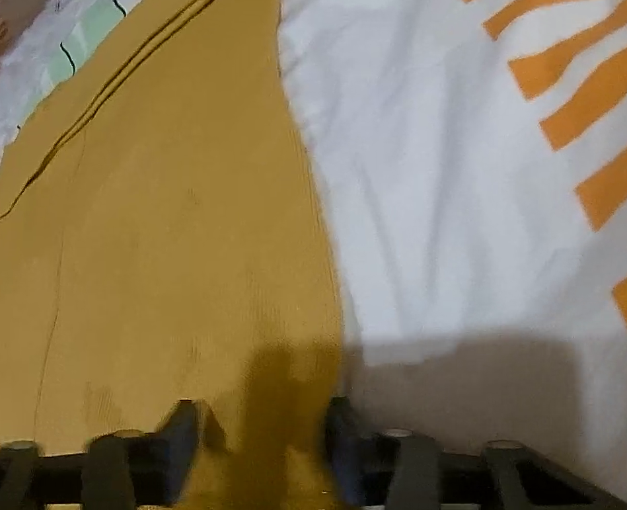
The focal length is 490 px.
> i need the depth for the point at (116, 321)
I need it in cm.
20.8 centimetres
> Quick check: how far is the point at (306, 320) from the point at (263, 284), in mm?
23 millimetres
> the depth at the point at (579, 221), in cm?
11.5 centimetres
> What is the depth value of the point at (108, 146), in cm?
29.4 centimetres
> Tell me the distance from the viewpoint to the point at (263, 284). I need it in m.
0.169 metres
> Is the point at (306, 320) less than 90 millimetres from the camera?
no
